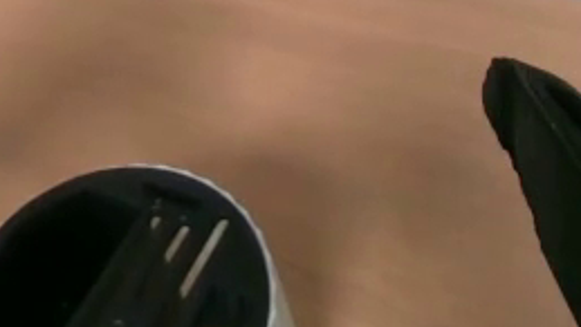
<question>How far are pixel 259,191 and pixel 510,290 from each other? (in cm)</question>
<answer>19.3 cm</answer>
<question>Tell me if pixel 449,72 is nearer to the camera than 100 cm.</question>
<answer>Yes</answer>
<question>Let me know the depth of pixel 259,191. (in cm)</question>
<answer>59.9 cm</answer>
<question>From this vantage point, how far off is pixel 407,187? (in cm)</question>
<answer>57.9 cm</answer>
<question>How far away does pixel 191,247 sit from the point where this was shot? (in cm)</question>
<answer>32.8 cm</answer>
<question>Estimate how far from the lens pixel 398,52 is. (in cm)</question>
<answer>63.7 cm</answer>
